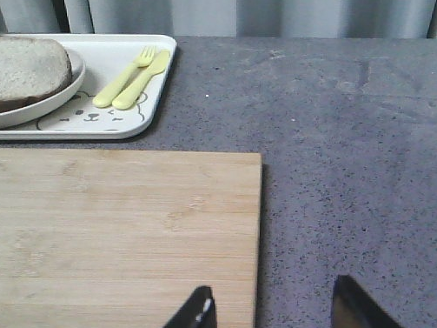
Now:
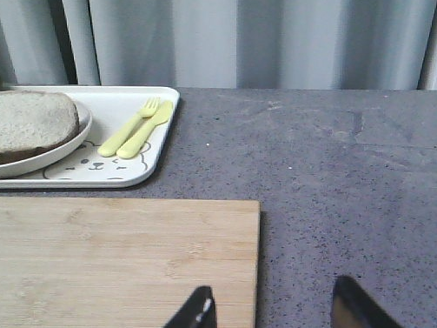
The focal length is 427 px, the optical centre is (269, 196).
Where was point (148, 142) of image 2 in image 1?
[144, 92]
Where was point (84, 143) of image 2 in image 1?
[78, 94]
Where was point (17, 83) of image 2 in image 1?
[7, 31]
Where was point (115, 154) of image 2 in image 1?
[110, 105]
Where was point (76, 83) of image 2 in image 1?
[69, 31]
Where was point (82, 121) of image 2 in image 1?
[74, 70]
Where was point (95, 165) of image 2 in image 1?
[90, 116]
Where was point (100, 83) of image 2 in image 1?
[93, 30]
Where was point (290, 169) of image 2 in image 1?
[293, 121]
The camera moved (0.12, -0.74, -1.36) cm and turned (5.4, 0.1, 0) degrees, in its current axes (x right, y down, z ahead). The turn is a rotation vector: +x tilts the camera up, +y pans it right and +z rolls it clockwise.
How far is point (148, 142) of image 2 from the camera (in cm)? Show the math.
In image 1: (144, 92)
Lens distortion: small
Without the rotation = (144, 92) rotated by (-5.4, -0.1, 0) degrees = (145, 134)
Parallax in y = 134 − 142 = -8 px, too small to triangulate
Estimated depth ≈ 54.7 cm
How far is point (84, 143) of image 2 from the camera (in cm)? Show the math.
In image 1: (78, 94)
Lens distortion: small
Without the rotation = (78, 94) rotated by (-5.4, -0.1, 0) degrees = (81, 136)
Parallax in y = 136 − 143 = -7 px, too small to triangulate
Estimated depth ≈ 54.3 cm
